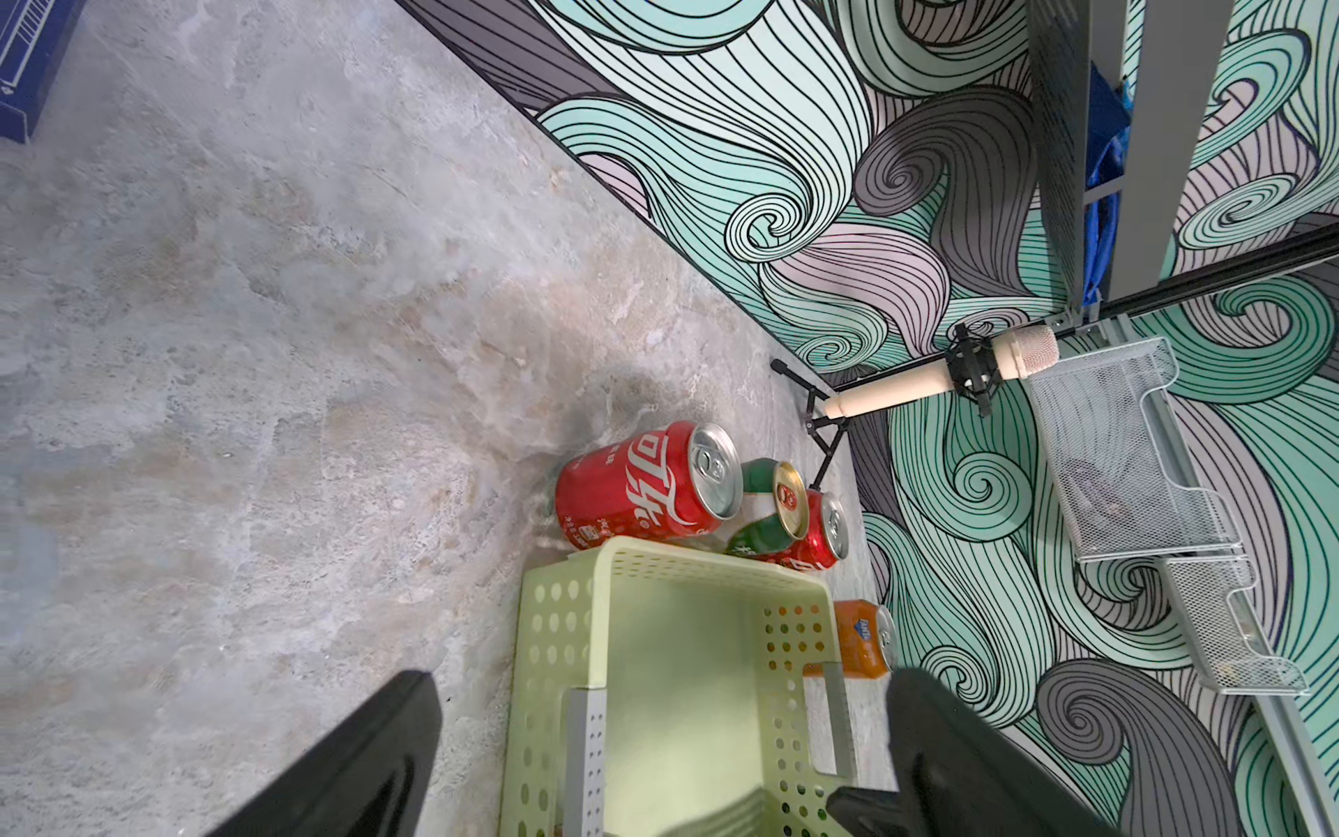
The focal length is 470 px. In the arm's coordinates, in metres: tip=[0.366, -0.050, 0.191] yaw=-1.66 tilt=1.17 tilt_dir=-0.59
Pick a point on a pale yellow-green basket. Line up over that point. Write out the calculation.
Pale yellow-green basket: pixel (694, 632)
Where the gripper would land: (342, 688)
Error right in the image ≈ 0.254 m
Error up in the image ≈ 0.036 m
Image right, in the arm's axes = (cos(yaw), sin(yaw)) = (cos(-1.66), sin(-1.66)) = (-0.089, -0.996)
Image up, in the arm's axes = (-sin(yaw), cos(yaw)) = (0.996, -0.089)
Move = error right · image right + error up · image up = 0.254 · (-0.089, -0.996) + 0.036 · (0.996, -0.089) = (0.013, -0.256) m
Goal = tip + move = (0.366, -0.050) + (0.013, -0.256) = (0.379, -0.306) m
Length of the move = √(0.013² + (-0.256)²) = 0.256 m
Already lined up (within 0.02 m)? 0.256 ≥ 0.02, so no
